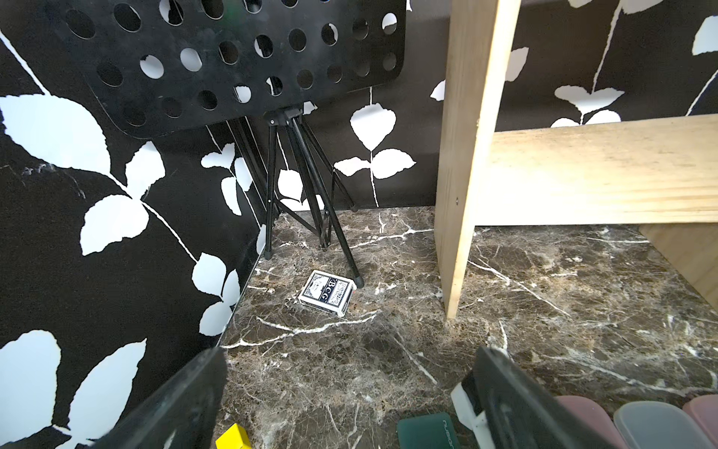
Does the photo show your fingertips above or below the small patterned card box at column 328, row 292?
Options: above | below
below
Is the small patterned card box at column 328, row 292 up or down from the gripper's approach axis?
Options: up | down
down
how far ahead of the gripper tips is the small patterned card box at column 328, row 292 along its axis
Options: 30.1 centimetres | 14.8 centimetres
30.1 centimetres
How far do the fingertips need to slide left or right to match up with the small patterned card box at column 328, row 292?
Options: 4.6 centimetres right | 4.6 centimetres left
4.6 centimetres left
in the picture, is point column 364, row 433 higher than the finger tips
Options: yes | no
no
